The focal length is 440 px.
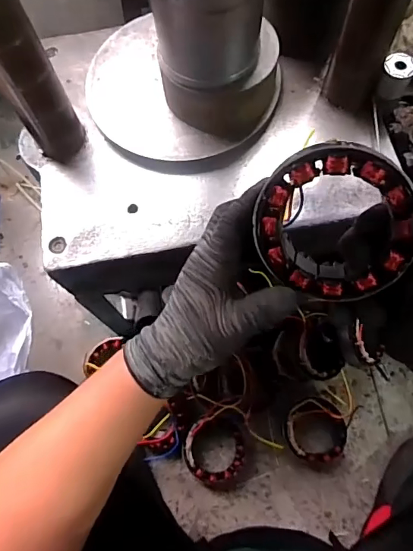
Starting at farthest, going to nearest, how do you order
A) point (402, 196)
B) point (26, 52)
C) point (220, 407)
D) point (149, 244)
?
1. point (220, 407)
2. point (149, 244)
3. point (26, 52)
4. point (402, 196)

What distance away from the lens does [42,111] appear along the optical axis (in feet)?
1.637

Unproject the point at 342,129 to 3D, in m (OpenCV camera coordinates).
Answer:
(0.182, -0.196, 0.574)

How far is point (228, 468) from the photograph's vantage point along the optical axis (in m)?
0.831

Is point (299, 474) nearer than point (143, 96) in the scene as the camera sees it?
No

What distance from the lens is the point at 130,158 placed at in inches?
22.54

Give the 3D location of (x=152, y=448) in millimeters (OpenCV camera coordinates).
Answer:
(-100, 320, 866)

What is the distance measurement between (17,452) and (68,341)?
594 millimetres

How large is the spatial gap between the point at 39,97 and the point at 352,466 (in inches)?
31.80

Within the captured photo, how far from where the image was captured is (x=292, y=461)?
0.853 m

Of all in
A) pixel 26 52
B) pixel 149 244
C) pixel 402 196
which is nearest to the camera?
pixel 402 196

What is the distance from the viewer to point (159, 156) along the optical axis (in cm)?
56.3

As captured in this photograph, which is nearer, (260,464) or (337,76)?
(337,76)

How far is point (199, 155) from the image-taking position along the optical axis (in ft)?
1.826

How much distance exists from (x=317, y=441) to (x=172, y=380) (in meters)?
0.601

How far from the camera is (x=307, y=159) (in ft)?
1.003

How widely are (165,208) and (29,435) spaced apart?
288 mm

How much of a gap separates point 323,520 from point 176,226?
0.620m

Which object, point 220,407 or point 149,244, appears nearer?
point 149,244

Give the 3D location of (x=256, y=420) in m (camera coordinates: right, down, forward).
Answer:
(0.095, 0.271, 0.872)

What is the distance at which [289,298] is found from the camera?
1.048 feet

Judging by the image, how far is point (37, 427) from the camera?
38.1 centimetres

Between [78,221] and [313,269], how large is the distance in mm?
317
